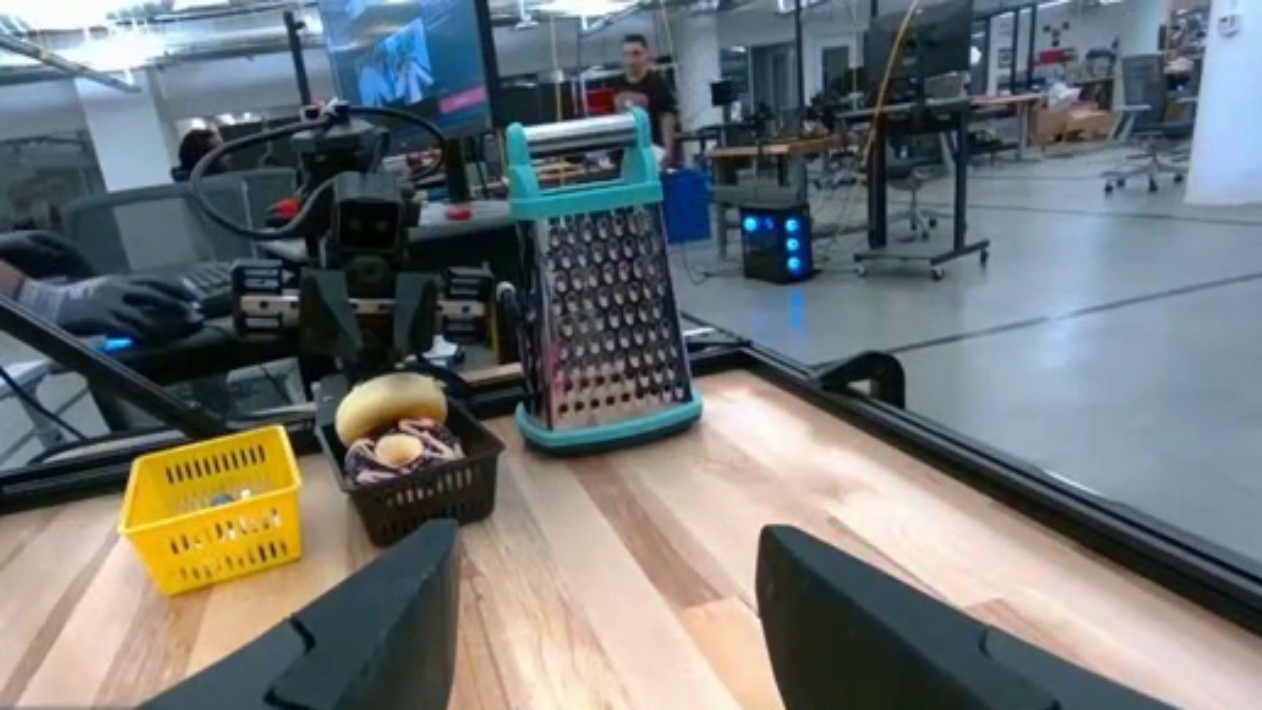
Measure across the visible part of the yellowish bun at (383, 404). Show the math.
Actual size ≈ 7.8 cm
Edge pixels: (335, 416), (440, 392)
Size in pixels = sqrt((440 - 335)^2 + (416 - 392)^2) = 108 px
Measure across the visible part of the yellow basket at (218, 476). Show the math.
Actual size ≈ 10.8 cm
Edge pixels: (120, 534), (298, 490)
Size in pixels = sqrt((298 - 120)^2 + (534 - 490)^2) = 183 px
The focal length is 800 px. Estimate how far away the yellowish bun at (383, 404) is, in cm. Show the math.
Depth = focal length * actual size / size in pixels = 800 * 7.8 / 108 = 57.8 cm
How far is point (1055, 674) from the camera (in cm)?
6.4
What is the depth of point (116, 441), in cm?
79.8
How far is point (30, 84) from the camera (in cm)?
426.0
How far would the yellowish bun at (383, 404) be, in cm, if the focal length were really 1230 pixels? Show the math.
Depth = focal length * actual size / size in pixels = 1230 * 7.8 / 108 = 88.8 cm
